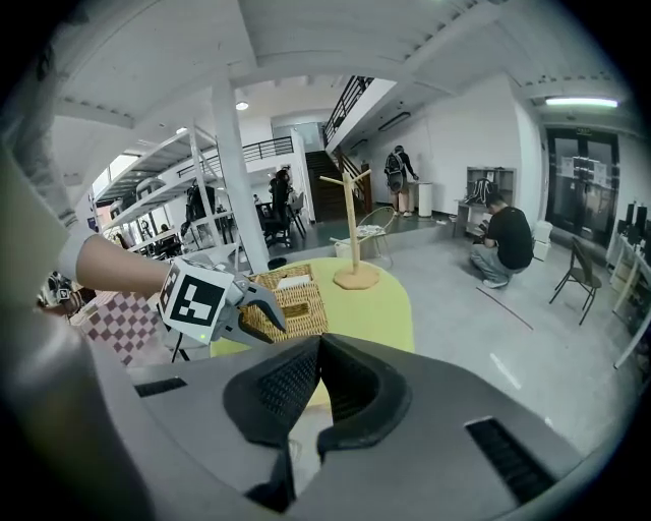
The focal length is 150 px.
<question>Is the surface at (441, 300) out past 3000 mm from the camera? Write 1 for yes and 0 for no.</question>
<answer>0</answer>
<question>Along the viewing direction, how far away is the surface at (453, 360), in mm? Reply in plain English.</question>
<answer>The depth of the surface at (453, 360) is 753 mm.</answer>
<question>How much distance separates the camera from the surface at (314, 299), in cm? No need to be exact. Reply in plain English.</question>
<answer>The depth of the surface at (314, 299) is 37 cm.</answer>
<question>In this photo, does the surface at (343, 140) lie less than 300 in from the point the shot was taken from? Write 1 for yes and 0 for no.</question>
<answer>1</answer>
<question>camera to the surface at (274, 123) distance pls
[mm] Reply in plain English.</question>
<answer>From the lens, the surface at (274, 123) is about 5562 mm away.</answer>
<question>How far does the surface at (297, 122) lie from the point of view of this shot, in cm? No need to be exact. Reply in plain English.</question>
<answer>Looking through the camera, the surface at (297, 122) is about 575 cm away.</answer>
